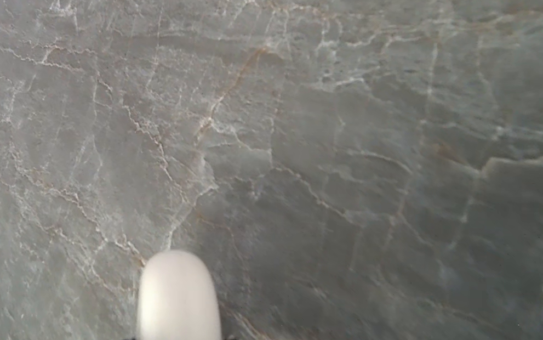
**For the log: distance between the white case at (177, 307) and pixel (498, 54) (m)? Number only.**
0.107

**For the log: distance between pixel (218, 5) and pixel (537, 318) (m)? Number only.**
0.136

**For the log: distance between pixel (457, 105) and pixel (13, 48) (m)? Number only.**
0.242

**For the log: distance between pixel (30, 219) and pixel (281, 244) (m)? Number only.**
0.143

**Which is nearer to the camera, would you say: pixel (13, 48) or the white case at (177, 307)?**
white case at (177, 307)

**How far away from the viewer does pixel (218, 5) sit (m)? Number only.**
0.153

